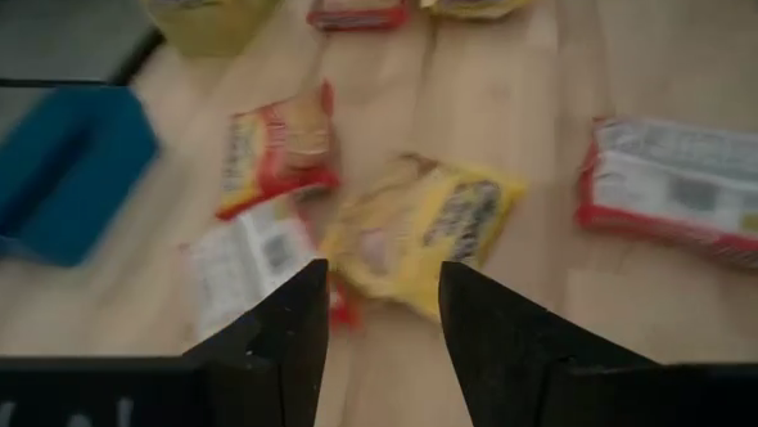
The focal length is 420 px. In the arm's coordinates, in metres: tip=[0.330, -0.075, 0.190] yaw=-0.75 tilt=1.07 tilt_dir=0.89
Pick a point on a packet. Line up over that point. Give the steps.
Packet: at (668, 183)
Going straight down, the gripper lands: below the picture
Gap right in the picture ≈ 0.203 m
Gap up in the picture ≈ 0.151 m
Picture right, in the arm's axes = (cos(yaw), sin(yaw)) = (cos(-0.75), sin(-0.75)) = (0.732, -0.682)
Picture up, in the arm's axes = (-sin(yaw), cos(yaw)) = (0.682, 0.732)
Move = gap right × picture right + gap up × picture up = 0.203 × (0.732, -0.682) + 0.151 × (0.682, 0.732) = (0.252, -0.028) m
New position = tip + move = (0.330, -0.075) + (0.252, -0.028) = (0.582, -0.103) m
Distance to move = √(0.252² + (-0.028)²) = 0.254 m
Lined up to begin with (within 0.02 m)? 0.254 ≥ 0.02, so no
